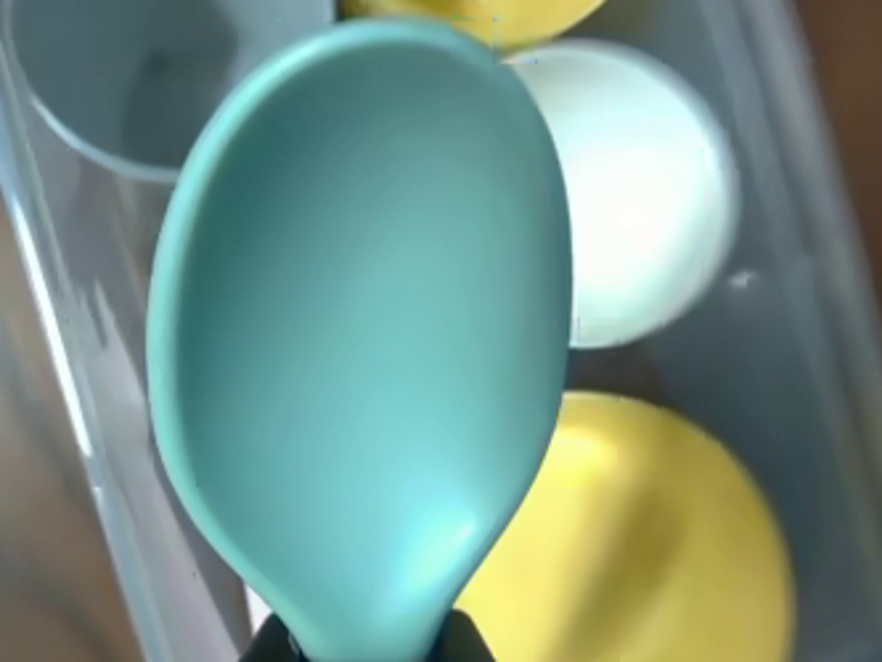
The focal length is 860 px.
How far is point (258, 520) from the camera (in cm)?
7.5
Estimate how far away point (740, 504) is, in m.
0.244
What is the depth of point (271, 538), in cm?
7.6
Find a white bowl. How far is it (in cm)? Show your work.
Location: (639, 133)
Edges: (606, 44), (668, 321)
Size in the image = √((668 - 606)² + (321 - 44)²) = 284 px
True size ≈ 6.9 cm
Depth = focal length × true size / size in the image = 860 × 6.9 / 284 = 20.9 cm
